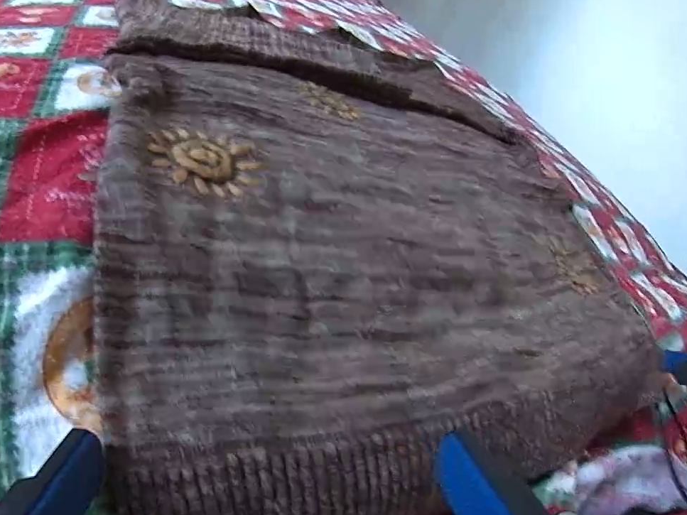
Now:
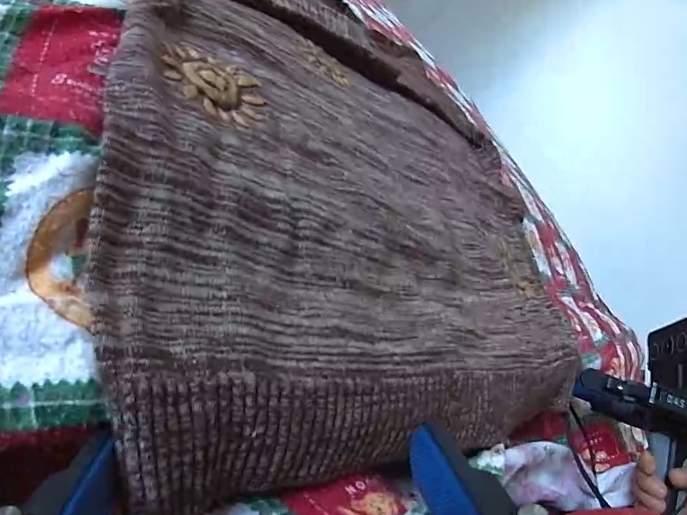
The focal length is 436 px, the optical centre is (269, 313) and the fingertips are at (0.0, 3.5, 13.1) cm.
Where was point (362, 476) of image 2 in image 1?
out of view
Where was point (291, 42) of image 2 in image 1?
[290, 90]
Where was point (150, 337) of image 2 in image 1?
[156, 431]
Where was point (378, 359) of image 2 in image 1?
[410, 408]
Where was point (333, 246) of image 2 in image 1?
[349, 300]
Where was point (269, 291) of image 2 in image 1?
[282, 361]
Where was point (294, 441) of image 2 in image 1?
[326, 508]
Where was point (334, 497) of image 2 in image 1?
out of view
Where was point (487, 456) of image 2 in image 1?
[557, 478]
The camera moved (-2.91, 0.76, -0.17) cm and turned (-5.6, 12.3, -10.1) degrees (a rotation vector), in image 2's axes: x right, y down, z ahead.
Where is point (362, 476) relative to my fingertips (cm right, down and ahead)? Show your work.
Same point in image 1: out of view, so can't triangulate
Depth by eye ≈ 16.5 cm
Right of the camera ≈ 3.8 cm
Down from the camera ≈ 6.6 cm
From the fingertips = (right, down, depth) - fingertips = (3.8, 6.6, 16.5) - (0.0, 3.5, 13.1) = (3.8, 3.1, 3.4) cm
Between the fingers? no
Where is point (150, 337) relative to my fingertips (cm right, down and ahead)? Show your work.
Same point in image 1: (156, 431)
Lens distortion: small
Without the rotation = (156, 431) rotated by (5.6, -12.3, 10.1) degrees = (35, 363)
Parallax in x = 35 - 150 = -115 px
Pixels from centre = 35 - 269 = -234 px
Depth = (focal length · move right - pixels from centre · move ahead) / parallax = (436 · (-2.91) - (-234) · (-0.17)) / (-115) = (-1268.76 - 39.78) / (-115) = -1308.54 / (-115) = 11.4 cm
Right of the camera = (x - centre x) · depth / focal length = (150 - 269) · 11.4 / 436 = -3.1 cm
Down from the camera = (y - centre y) · depth / focal length = (337 - 313) · 11.4 / 436 = 0.6 cm
From the fingertips = (right, down, depth) - fingertips = (-3.1, 0.6, 11.4) - (0.0, 3.5, 13.1) = (-3.1, -2.9, -1.7) cm
Between the fingers? no
